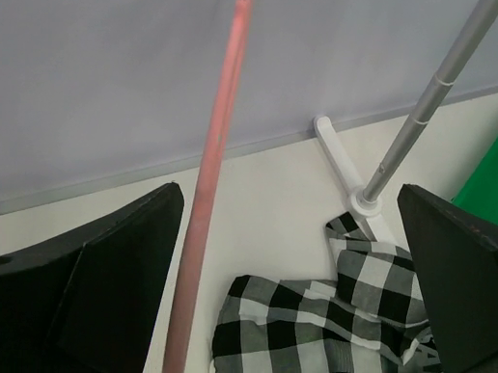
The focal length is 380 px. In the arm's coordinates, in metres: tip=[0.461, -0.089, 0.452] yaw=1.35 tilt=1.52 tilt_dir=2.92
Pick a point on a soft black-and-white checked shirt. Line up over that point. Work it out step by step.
Soft black-and-white checked shirt: at (363, 322)
Spot straight below the gripper: (243, 358)
Offset right in the image ≈ 0.161 m
Offset up in the image ≈ 0.049 m
Image right, in the arm's axes = (cos(yaw), sin(yaw)) = (cos(1.35), sin(1.35)) = (0.219, 0.976)
Image up, in the arm's axes = (-sin(yaw), cos(yaw)) = (-0.976, 0.219)
Move = offset right × image right + offset up × image up = 0.161 × (0.219, 0.976) + 0.049 × (-0.976, 0.219) = (-0.013, 0.168) m
New position = tip + move = (0.461, -0.089) + (-0.013, 0.168) = (0.448, 0.079) m
Length of the move = √((-0.013)² + 0.168²) = 0.169 m
Lined up already (within 0.02 m)? 0.169 ≥ 0.02, so no
